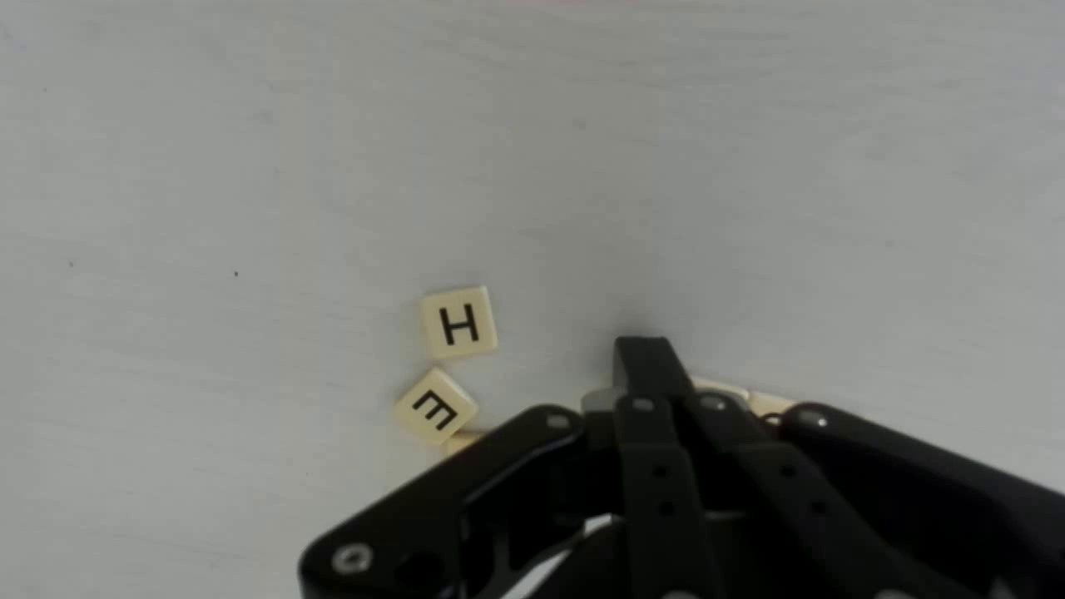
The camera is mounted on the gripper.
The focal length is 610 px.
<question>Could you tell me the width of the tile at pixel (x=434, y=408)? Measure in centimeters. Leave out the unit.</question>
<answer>1.9</answer>
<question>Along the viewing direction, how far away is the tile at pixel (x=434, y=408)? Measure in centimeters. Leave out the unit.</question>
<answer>17.9</answer>
